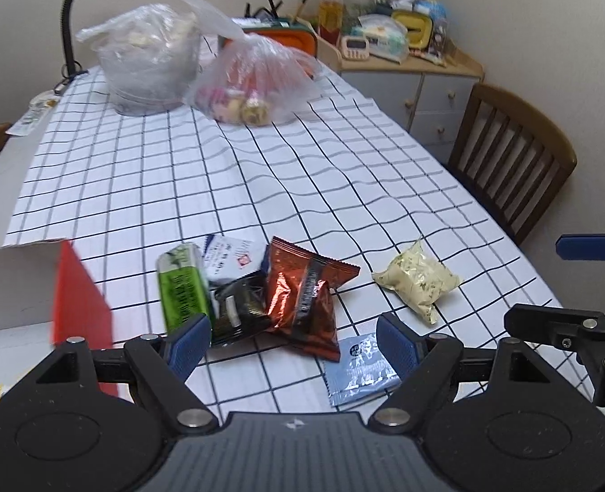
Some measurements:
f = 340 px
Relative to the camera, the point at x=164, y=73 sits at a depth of 20 inches.
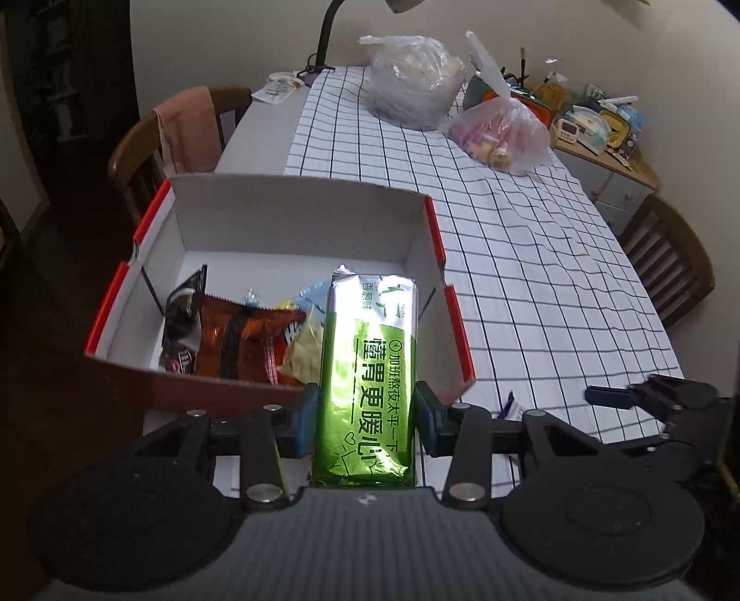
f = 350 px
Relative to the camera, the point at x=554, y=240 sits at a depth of 21 inches.
